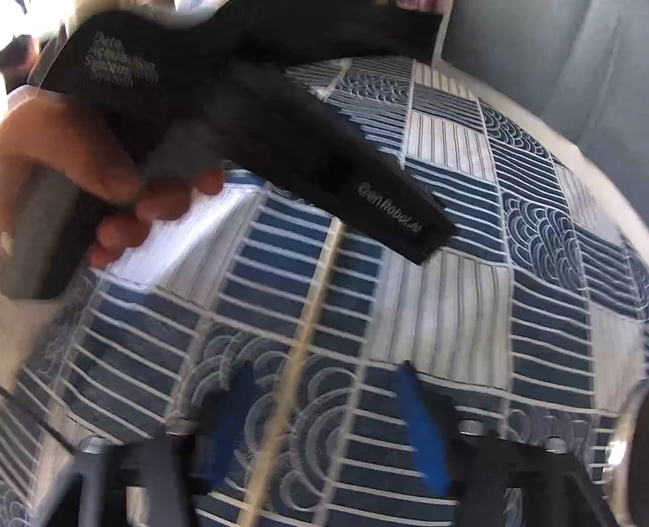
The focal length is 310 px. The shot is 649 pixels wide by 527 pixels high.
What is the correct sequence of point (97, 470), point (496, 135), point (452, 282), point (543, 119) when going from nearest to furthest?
point (97, 470) < point (452, 282) < point (496, 135) < point (543, 119)

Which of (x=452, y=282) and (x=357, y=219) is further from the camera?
(x=452, y=282)

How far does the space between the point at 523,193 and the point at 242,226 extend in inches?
8.10

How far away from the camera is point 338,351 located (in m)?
0.131

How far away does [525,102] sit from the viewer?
0.959ft

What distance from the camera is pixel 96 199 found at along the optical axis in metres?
0.082

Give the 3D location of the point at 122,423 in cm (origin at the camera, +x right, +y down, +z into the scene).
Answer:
(-9.5, 7.2, 10.6)

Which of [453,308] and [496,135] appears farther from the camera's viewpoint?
[496,135]

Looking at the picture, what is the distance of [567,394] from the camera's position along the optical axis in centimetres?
11.9

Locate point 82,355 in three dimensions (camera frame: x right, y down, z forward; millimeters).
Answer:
(-129, 45, 121)

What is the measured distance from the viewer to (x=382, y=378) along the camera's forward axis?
0.125m

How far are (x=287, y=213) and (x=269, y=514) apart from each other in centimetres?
15.2

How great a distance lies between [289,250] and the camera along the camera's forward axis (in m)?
0.159

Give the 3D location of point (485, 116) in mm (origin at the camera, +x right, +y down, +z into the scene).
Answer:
(163, -154, 260)

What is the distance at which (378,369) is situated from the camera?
0.128 meters

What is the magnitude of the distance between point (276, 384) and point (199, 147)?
0.098m

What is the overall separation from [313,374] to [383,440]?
4.1 cm

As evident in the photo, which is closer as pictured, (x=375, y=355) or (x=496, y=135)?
(x=375, y=355)

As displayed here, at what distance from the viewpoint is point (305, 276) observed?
0.496 feet

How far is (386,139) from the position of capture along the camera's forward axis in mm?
218

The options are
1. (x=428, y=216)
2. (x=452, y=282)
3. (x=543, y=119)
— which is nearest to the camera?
(x=428, y=216)

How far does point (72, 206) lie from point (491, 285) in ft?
0.642

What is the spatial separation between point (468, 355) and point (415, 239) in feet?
0.241
